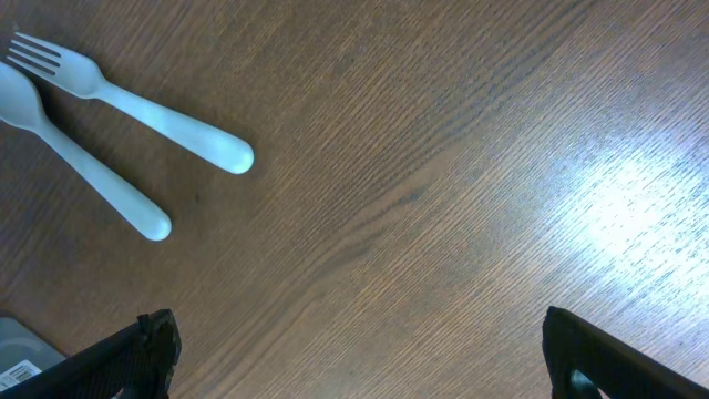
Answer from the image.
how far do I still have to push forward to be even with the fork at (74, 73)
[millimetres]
162 millimetres
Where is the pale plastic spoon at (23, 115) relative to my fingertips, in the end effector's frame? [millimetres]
left: 212 millimetres, then up: 24 millimetres, then forward: 157 millimetres
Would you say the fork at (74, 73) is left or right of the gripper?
left
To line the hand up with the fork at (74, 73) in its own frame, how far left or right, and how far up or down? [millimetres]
left: 175 millimetres, then up: 49 millimetres
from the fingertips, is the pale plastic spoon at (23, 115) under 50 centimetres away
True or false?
true
